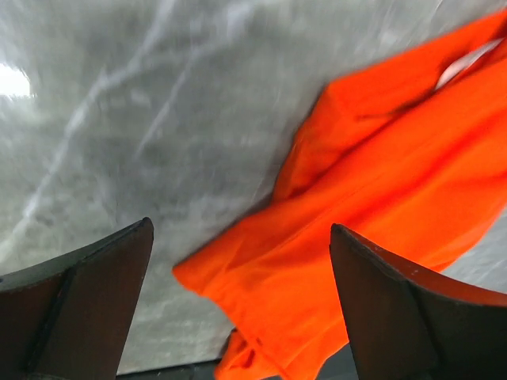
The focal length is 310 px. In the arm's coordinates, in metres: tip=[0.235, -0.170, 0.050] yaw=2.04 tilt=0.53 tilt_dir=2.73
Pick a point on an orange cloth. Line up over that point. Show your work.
Orange cloth: at (398, 160)
Going straight down, the gripper lands at: (213, 187)
Gap right in the picture: about 0.110 m
Gap up in the picture: about 0.011 m
Picture right, in the arm's axes = (cos(yaw), sin(yaw)) = (cos(2.04), sin(2.04)) = (-0.452, 0.892)
Picture up, in the arm's axes = (-sin(yaw), cos(yaw)) = (-0.892, -0.452)
Move = gap right * picture right + gap up * picture up = 0.110 * (-0.452, 0.892) + 0.011 * (-0.892, -0.452) = (-0.060, 0.093) m
New position = tip + move = (0.235, -0.170) + (-0.060, 0.093) = (0.175, -0.077) m
Distance to move = sqrt((-0.060)^2 + 0.093^2) = 0.111 m
Lined up before the move (within 0.02 m)? 0.111 >= 0.02, so no
